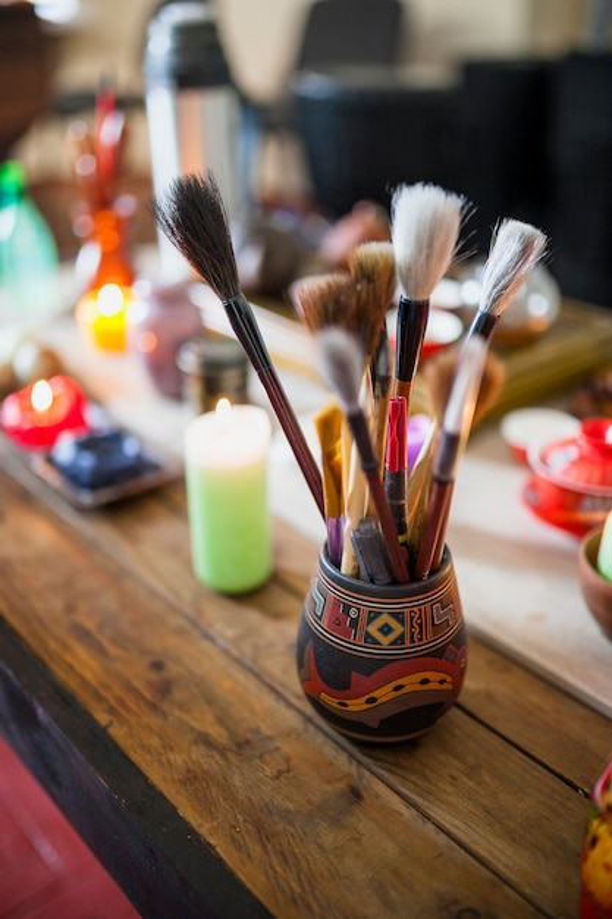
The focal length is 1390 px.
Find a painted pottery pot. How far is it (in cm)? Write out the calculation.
Pixel: (382, 652)
Edges: (297, 654), (465, 651)
Size in the image = √((465 − 297)² + (654 − 651)²) = 168 px
True size ≈ 8.5 cm
Depth = focal length × true size / size in the image = 1390 × 8.5 / 168 = 70.3 cm
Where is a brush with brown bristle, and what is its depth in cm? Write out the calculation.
Pixel: (220, 272)
Edges: (179, 178), (323, 516)
Size in the image = √((323 − 179)² + (516 − 178)²) = 367 px
True size ≈ 17.9 cm
Depth = focal length × true size / size in the image = 1390 × 17.9 / 367 = 67.8 cm
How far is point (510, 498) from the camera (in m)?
0.97
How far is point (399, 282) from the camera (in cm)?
65.9
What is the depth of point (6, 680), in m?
0.80
